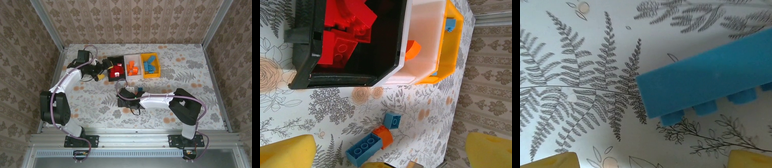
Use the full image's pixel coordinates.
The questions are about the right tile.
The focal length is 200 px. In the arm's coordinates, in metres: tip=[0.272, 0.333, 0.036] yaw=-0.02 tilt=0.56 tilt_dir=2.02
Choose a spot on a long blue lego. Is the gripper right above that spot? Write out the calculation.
Long blue lego: at (726, 72)
Where the gripper would land: (663, 149)
Offset right in the image ≈ 0.032 m
Offset up in the image ≈ 0.040 m
Image right, in the arm's axes = (cos(yaw), sin(yaw)) = (cos(-0.02), sin(-0.02)) = (1.000, -0.020)
Image up, in the arm's axes = (-sin(yaw), cos(yaw)) = (0.020, 1.000)
Move = offset right · image right + offset up · image up = 0.032 · (1.000, -0.020) + 0.040 · (0.020, 1.000) = (0.033, 0.039) m
Target = tip + move = (0.272, 0.333) + (0.033, 0.039) = (0.305, 0.372) m
Length of the move = √(0.033² + 0.039²) = 0.051 m
Lined up (within 0.02 m)? 0.051 ≥ 0.02, so no
